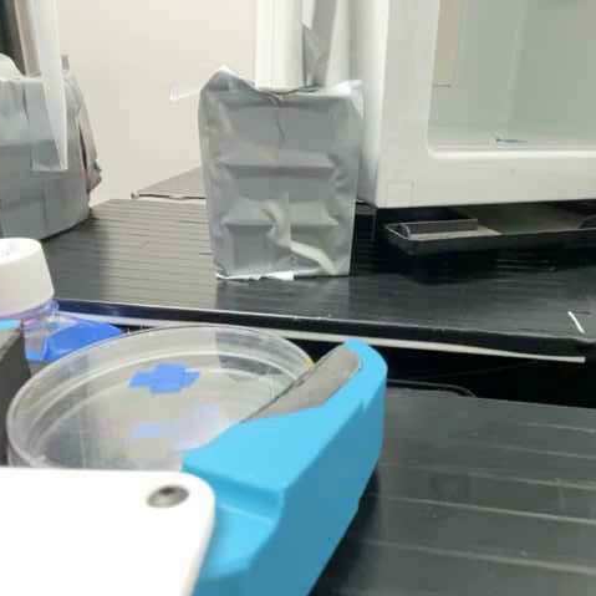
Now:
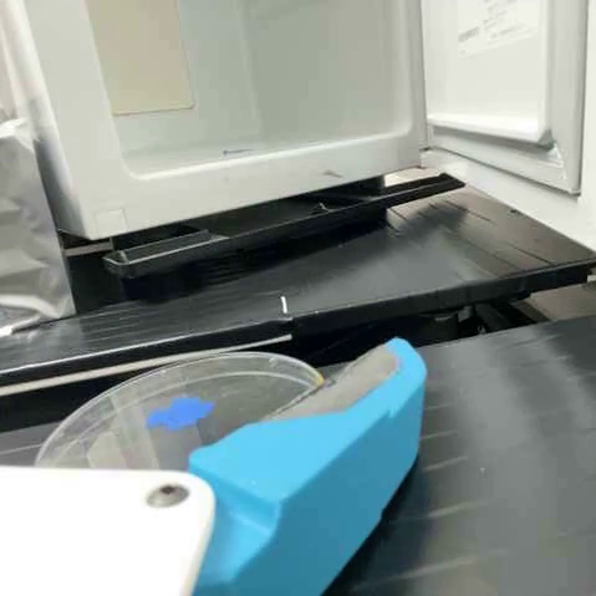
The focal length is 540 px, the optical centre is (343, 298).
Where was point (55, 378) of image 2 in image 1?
[340, 335]
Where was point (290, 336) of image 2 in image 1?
[583, 359]
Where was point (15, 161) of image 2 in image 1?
[344, 120]
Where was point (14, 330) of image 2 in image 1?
[295, 276]
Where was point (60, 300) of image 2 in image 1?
[340, 259]
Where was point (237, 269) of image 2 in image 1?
[499, 266]
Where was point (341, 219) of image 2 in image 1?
out of view
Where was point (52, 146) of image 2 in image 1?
[372, 110]
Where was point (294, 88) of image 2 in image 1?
[566, 82]
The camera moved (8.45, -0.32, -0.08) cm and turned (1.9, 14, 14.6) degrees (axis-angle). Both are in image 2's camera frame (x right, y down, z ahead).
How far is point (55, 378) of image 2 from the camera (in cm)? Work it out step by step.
Same point in image 1: (340, 335)
Lens distortion: small
Without the rotation = (340, 335) rotated by (-1.9, -14, -14.6) degrees = (219, 371)
Shift in x = 219 - 55 = 164 px
Pixels from centre = 219 - 343 = -124 px
Depth = (focal length * move right - pixels from centre * move ahead) / shift = (540 * 8.45 - (-124) * (-0.08)) / 164 = (4563 - 9.92) / 164 = 4553.08 / 164 = 27.8 cm
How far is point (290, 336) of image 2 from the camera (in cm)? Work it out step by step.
Same point in image 1: (583, 359)
Lens distortion: small
Without the rotation = (583, 359) rotated by (-1.9, -14, -14.6) degrees = (449, 330)
Shift in x = 449 - 290 = 159 px
Pixels from centre = 449 - 343 = 106 px
Depth = (focal length * move right - pixels from centre * move ahead) / shift = (540 * 8.45 - 106 * (-0.08)) / 159 = (4563 - (-8.48)) / 159 = 4571.48 / 159 = 28.8 cm
